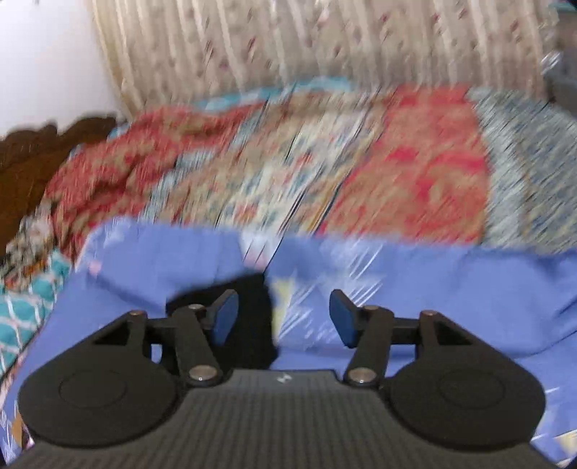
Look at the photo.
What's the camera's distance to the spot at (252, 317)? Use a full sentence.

From where the picture was taken, the spot at (252, 317) is about 0.277 meters away.

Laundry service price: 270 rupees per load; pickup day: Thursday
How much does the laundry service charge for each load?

The laundry service charges 270 rupees per load.

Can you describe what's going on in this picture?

A black two-fingered gripper reaches over a bed covered with a blue printed sheet, where a dark piece of cloth lies. Behind it are colourful patterned fabrics in red, grey and other shades, with a pale curtain hanging at the back.

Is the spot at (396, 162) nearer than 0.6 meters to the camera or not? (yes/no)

yes

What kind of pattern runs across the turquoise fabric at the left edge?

White lattice-like pattern

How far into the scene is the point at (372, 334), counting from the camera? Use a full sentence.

The estimated depth of the point at (372, 334) from the camera is 0.074 meters.

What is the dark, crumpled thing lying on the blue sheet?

A piece of black cloth

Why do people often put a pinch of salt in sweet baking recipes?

A little salt brings out the other flavours and balances the sweetness.

